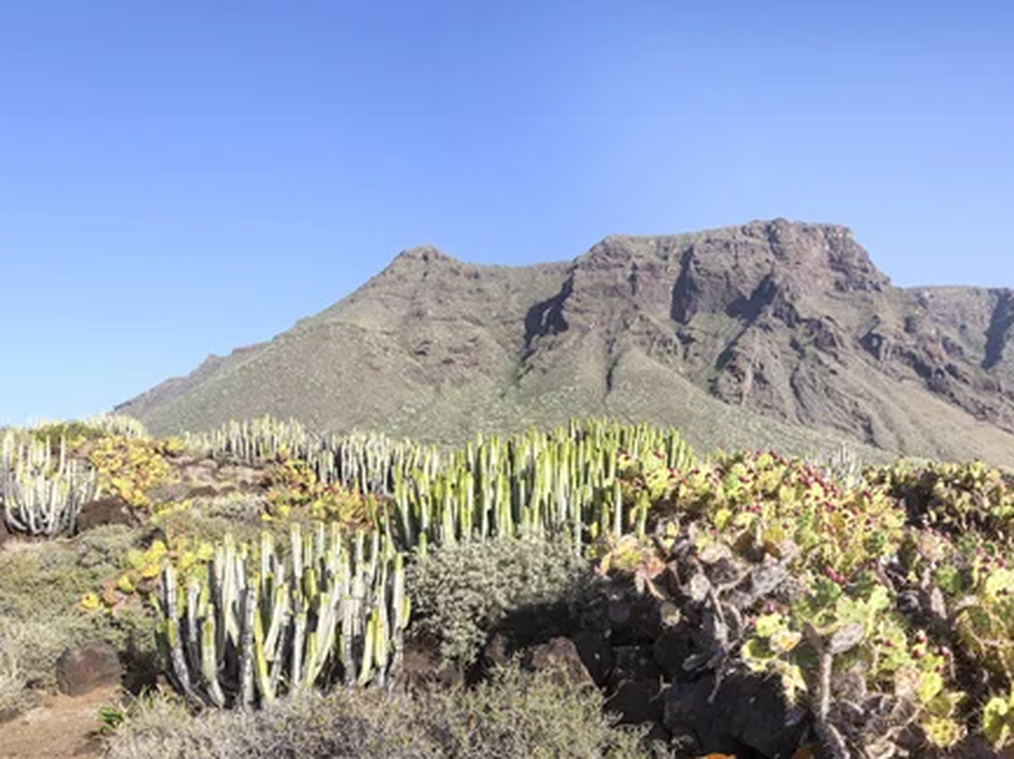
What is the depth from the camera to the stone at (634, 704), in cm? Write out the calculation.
Edges: (604, 704), (664, 704)
Physical size across the line of sight ≈ 36.7 cm
Apparent size = 664 - 604 = 60 px
Focal length ≈ 750 px
Depth = focal length * physical size / apparent size = 750 * 36.7 / 60 = 458.8 cm
